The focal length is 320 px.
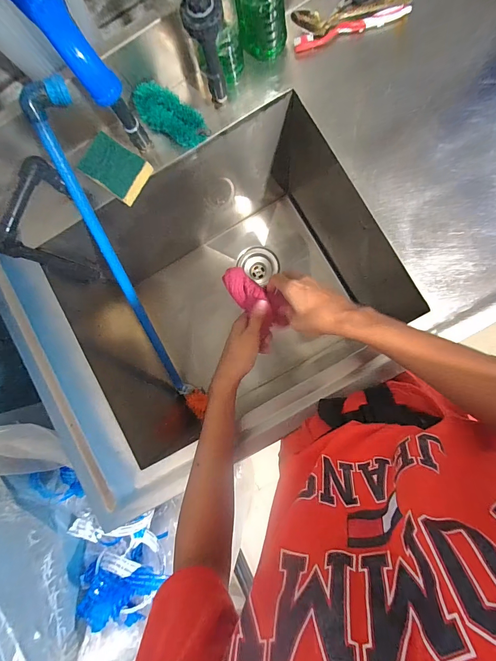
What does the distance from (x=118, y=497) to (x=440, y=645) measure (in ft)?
1.538

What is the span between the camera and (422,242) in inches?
19.00

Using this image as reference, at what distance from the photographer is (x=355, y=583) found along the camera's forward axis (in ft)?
0.704

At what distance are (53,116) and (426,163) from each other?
59.4 cm

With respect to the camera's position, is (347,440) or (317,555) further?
(347,440)

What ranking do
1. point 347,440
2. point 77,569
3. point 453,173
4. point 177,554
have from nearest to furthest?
point 347,440, point 177,554, point 453,173, point 77,569

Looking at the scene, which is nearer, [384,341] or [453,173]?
[384,341]

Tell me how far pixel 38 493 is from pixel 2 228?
493mm

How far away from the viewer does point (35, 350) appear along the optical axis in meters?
0.528

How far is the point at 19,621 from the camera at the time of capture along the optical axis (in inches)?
18.02

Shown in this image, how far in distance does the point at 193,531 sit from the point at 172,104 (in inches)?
24.29

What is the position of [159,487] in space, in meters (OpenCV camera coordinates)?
(-0.138, 0.245, 0.493)

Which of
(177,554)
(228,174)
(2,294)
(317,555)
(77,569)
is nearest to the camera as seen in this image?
(317,555)

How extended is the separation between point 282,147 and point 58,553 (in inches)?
33.84

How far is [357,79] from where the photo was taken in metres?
0.523

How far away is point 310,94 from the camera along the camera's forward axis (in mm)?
526

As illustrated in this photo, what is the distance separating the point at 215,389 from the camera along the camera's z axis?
0.439m

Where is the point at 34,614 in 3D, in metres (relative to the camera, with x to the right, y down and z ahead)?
(-0.320, 0.426, 0.475)

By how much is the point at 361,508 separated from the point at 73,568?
637 mm

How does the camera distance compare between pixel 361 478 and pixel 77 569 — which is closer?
pixel 361 478

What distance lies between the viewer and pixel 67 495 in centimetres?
64.7

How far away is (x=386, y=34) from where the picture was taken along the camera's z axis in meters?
0.514

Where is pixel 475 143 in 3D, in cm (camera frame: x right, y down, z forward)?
(34.8, -28.7, 48.5)
